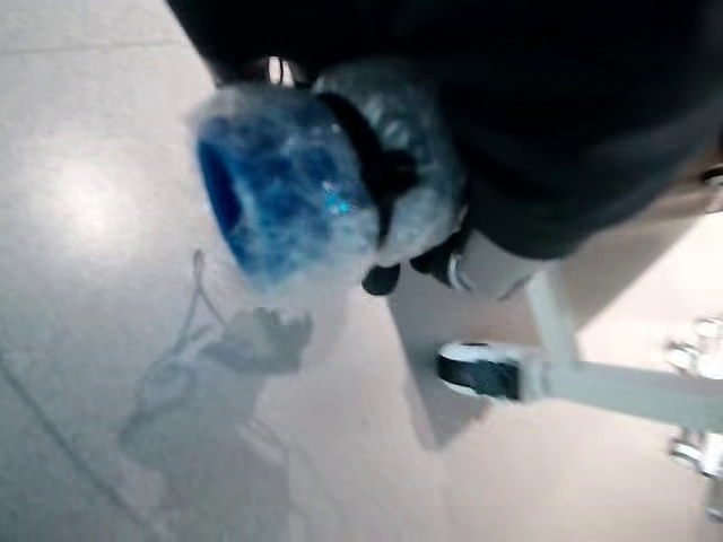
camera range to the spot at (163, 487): 38.0 centimetres
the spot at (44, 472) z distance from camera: 33.1 centimetres
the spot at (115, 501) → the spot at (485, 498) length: 54.9 centimetres
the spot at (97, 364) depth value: 36.0 centimetres
